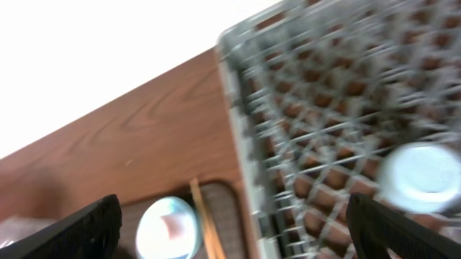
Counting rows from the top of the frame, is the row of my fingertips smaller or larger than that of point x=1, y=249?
smaller

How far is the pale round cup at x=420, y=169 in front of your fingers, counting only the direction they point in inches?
about 4.4 inches

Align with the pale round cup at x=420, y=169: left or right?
right

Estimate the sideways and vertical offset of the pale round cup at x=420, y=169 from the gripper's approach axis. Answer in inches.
right by 7.1 inches, down by 2.1 inches

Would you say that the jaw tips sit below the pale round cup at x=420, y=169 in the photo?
yes

